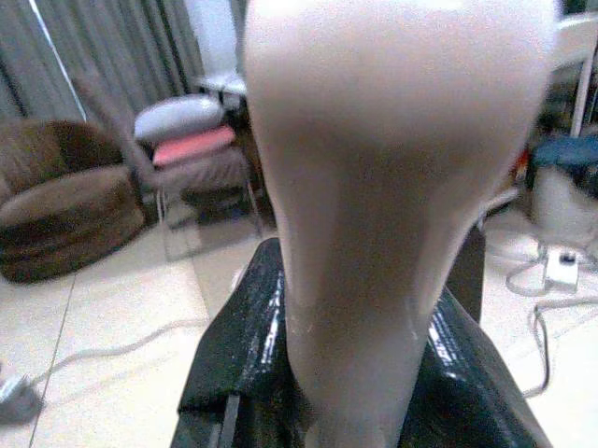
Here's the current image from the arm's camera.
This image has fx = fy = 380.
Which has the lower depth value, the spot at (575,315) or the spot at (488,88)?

The spot at (488,88).

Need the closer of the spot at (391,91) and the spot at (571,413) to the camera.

The spot at (391,91).

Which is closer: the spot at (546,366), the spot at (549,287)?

The spot at (546,366).

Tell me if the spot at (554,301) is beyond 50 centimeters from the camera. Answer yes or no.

Yes.

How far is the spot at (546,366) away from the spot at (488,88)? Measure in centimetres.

About 109.6 centimeters.

